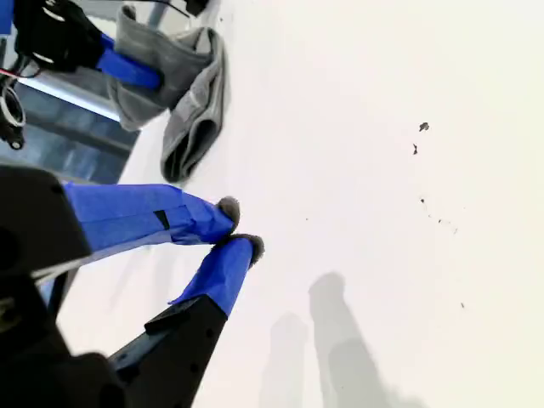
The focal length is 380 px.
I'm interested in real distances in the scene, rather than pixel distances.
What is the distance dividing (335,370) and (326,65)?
0.509ft

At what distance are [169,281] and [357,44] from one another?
21.4 centimetres

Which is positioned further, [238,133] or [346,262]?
[238,133]

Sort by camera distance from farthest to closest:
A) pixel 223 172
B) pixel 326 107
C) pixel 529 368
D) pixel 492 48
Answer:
pixel 223 172, pixel 326 107, pixel 492 48, pixel 529 368

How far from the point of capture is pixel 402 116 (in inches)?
5.93

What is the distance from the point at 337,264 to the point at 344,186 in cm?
3.4

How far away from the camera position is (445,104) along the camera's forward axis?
0.135 m

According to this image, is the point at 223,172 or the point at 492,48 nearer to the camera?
the point at 492,48

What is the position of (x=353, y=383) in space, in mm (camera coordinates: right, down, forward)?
(26, 60, 128)

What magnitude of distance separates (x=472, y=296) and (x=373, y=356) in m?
0.038

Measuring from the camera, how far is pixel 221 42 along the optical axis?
15.89 inches

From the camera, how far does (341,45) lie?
206 mm

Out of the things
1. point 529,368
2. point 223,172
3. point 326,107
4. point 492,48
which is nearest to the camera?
point 529,368

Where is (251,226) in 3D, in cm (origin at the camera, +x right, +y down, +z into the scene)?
(-1.4, 1.3, 22.1)

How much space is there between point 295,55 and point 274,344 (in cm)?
17.7

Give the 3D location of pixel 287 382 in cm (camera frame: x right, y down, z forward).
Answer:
(0.5, 7.1, 15.4)

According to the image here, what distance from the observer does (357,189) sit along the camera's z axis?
0.517ft

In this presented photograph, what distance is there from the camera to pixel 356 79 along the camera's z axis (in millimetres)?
185

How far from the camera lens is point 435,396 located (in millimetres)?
104

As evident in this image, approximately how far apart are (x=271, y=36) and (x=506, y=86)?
0.695 feet

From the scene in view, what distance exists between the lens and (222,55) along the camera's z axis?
1.273 ft

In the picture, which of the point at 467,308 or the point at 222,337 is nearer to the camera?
the point at 467,308

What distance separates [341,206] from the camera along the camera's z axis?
16.2 cm
